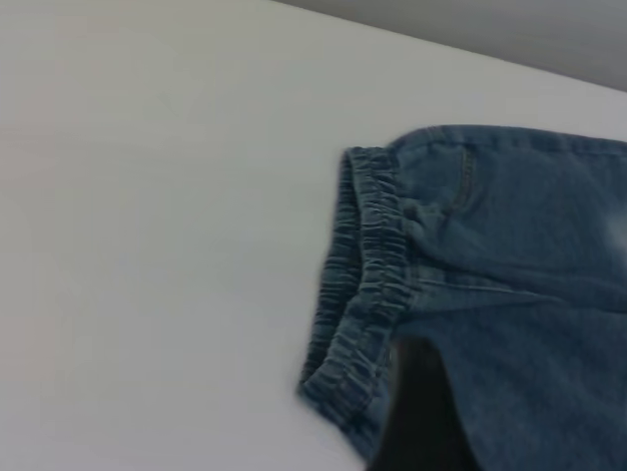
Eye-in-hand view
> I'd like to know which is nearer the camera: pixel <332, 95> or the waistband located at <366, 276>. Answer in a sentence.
Of pixel <332, 95> and the waistband located at <366, 276>, the one in front from the camera's view is the waistband located at <366, 276>.
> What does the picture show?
A blue denim garment with a gathered waistband lies on a plain pale surface, with a blurry dark shape at the bottom edge.
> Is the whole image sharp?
No, the image is somewhat soft, and the dark shape at the bottom is blurred.
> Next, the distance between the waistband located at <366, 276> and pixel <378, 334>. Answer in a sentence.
Measured in 3D, the distance from the waistband located at <366, 276> to pixel <378, 334> is 4.8 centimeters.
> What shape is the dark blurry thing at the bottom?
It is narrow at the top and widens toward the bottom.
